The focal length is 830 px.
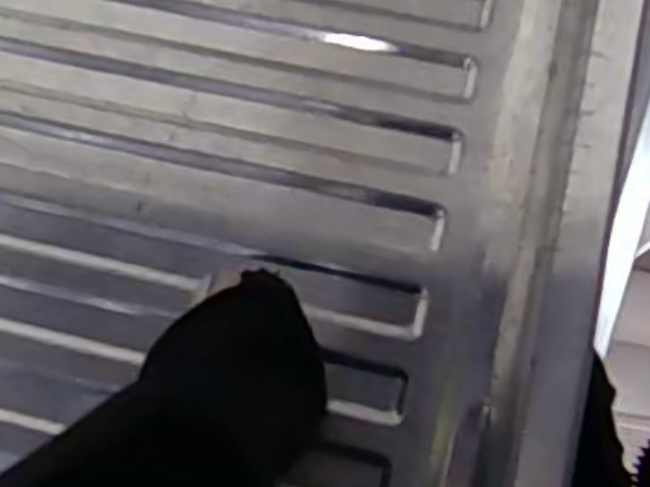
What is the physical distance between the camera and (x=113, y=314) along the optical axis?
0.404 ft

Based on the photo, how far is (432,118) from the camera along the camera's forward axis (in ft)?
0.429

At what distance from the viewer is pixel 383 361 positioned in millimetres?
117

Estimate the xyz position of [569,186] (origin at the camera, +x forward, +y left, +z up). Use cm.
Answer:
(11.4, -3.4, 0.8)

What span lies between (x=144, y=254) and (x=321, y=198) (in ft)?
0.093

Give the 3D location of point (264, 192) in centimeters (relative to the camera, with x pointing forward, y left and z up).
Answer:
(12.8, 0.9, 0.8)

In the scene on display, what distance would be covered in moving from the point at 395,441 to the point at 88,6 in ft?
0.290

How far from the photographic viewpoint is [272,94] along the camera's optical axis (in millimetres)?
135

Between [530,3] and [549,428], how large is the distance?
0.070 m

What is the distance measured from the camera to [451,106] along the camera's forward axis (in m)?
0.131

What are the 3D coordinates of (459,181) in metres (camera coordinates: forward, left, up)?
(0.126, -0.020, 0.009)

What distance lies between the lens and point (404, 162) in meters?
0.128

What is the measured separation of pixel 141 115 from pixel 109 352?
39mm

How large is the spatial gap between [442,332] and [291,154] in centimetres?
3.7

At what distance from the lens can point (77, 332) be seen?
12.2cm

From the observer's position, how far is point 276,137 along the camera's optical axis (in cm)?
13.2

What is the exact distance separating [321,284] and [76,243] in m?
0.039

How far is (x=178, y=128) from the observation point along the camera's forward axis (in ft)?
0.438
